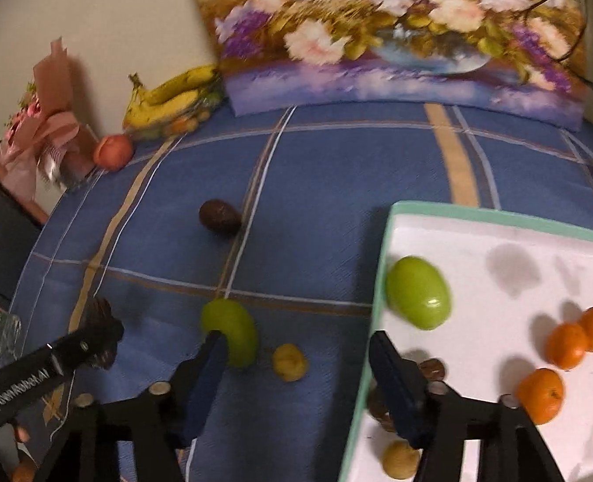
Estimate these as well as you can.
Operator: checking depth order, the brown fruit @ (219, 218) or the white tray @ (512, 223) nearer the camera?
Robot: the white tray
Operator: What's the z-distance of the point at (462, 301) from the camera? Use cm.
Robot: around 16.3 cm
Operator: Less than 6 cm between the lens and the small yellow fruit @ (400, 459)?
Robot: no
Operator: How far does the point at (432, 298) lie from the point of view of this shot? Use cm.
Robot: around 14.2 cm
Operator: Where along the depth axis is the green fruit @ (418, 299), counting from the camera? Use cm.
Robot: around 14.4 cm
Operator: Need the closer of the point at (274, 349) and the dark fruit @ (431, 369) to the camera.
Robot: the dark fruit @ (431, 369)
